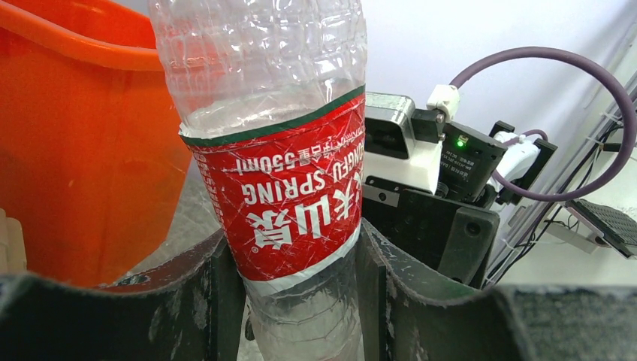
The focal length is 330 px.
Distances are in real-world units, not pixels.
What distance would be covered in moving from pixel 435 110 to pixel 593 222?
25.90 inches

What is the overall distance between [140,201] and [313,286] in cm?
45.9

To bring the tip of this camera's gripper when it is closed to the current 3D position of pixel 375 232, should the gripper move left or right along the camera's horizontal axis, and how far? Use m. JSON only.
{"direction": "right", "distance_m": 0.027}

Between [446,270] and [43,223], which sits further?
[43,223]

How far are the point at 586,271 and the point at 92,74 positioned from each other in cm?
112.9

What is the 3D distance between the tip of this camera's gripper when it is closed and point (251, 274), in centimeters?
5.0

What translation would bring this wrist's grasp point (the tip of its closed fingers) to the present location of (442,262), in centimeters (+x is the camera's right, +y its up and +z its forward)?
(7.9, -2.9, 3.9)

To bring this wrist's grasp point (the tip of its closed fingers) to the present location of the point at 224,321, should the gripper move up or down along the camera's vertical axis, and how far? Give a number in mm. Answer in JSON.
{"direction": "down", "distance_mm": 23}

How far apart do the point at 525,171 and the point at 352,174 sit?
47.5cm

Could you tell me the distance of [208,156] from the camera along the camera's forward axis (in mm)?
84

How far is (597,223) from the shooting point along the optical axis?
0.642m

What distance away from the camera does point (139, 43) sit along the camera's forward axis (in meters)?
0.560

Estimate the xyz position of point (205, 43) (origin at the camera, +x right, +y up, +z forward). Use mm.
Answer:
(-27, 33, 77)

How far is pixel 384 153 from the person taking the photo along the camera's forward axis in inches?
8.75

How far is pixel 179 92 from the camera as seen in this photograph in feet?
0.271

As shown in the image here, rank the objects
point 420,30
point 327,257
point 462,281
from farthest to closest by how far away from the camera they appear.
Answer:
1. point 420,30
2. point 462,281
3. point 327,257

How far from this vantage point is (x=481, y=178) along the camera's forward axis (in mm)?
251

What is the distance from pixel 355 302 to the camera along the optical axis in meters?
0.125

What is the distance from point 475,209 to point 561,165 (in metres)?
0.741

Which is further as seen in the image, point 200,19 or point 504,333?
point 200,19

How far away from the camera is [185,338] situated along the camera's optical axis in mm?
66

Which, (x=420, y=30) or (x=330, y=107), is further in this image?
(x=420, y=30)

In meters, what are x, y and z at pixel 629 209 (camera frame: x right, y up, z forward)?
(0.765, -0.066, 0.789)

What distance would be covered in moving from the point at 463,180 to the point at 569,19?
2.306ft

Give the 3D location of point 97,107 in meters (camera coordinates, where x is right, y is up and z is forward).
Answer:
(-0.229, 0.077, 0.333)

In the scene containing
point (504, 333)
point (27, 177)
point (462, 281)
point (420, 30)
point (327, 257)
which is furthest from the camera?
point (420, 30)

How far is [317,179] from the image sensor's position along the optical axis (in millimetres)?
89
